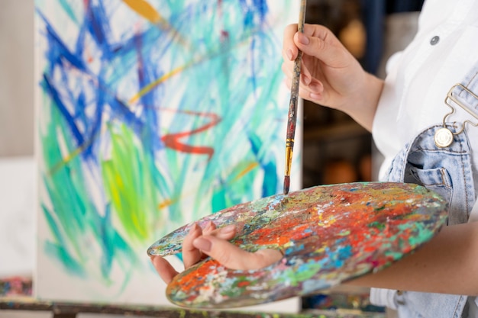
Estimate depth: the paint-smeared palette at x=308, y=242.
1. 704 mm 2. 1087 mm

2

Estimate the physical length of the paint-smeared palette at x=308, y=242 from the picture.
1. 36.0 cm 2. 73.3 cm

1

